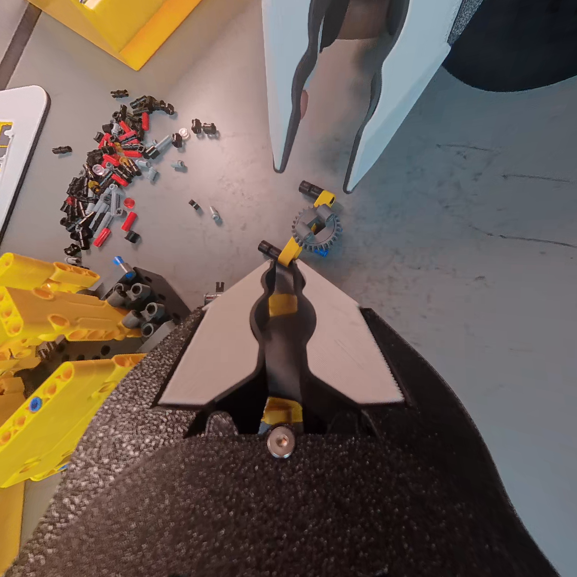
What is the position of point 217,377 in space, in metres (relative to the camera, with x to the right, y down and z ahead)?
(-0.021, 0.026, 0.070)

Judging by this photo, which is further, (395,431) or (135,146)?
(135,146)

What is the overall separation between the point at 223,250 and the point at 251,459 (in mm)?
140

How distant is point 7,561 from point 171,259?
0.204m

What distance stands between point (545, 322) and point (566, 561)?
100mm

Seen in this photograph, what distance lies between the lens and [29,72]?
0.266m

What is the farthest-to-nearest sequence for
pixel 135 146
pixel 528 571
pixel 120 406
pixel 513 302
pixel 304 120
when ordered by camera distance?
pixel 135 146 → pixel 304 120 → pixel 513 302 → pixel 120 406 → pixel 528 571

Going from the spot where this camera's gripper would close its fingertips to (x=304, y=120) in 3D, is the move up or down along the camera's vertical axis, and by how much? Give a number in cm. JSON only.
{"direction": "up", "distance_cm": 10.9}

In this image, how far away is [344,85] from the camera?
0.176 meters

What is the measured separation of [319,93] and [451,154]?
0.340ft

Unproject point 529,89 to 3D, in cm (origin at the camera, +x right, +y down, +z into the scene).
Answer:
(14.5, -12.0, 14.6)

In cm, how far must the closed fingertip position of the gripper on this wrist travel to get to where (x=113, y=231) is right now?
14.8

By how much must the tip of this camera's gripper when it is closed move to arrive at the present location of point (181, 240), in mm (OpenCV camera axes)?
(-79, -21, 25)

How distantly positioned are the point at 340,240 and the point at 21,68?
413 mm

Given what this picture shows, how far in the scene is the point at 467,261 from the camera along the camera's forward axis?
0.440 ft

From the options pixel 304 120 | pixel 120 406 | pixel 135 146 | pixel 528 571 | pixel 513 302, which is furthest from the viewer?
pixel 135 146

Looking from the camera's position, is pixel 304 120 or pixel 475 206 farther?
pixel 304 120

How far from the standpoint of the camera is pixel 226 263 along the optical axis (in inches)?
6.54

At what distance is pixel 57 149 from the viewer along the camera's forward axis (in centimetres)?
22.1

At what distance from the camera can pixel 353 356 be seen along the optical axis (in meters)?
0.077

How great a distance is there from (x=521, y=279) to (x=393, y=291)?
0.063 m

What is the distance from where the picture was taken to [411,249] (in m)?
0.142

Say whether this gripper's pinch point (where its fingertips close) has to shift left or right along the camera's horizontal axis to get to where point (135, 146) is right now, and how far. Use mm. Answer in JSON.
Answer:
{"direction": "left", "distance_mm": 128}

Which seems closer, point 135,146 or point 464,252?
point 464,252

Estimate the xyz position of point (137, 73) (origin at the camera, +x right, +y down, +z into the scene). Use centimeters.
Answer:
(-14.2, -20.2, 22.7)

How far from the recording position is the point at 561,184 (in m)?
0.132

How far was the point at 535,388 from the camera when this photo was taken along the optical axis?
0.116 m
